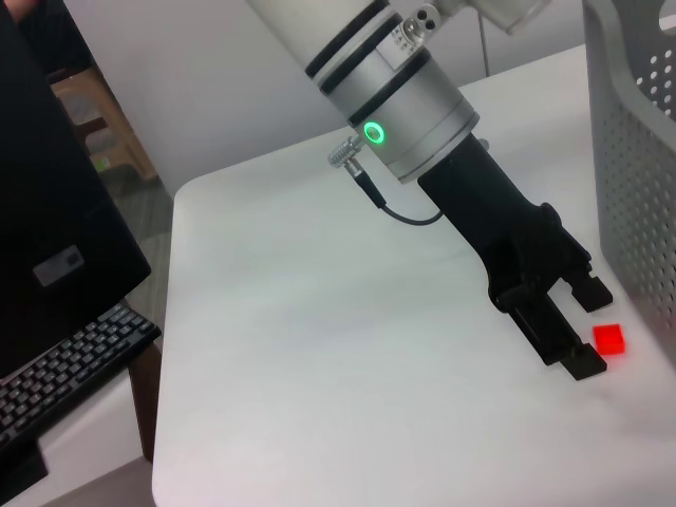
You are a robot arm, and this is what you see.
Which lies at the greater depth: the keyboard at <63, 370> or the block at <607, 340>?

the keyboard

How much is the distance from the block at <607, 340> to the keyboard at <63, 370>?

approximately 65.5 centimeters

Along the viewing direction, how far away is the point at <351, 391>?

approximately 41.6 centimeters

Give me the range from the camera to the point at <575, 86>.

approximately 61.8 centimeters

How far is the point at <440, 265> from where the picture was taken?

approximately 48.1 centimeters

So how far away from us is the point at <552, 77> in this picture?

approximately 64.2 centimeters

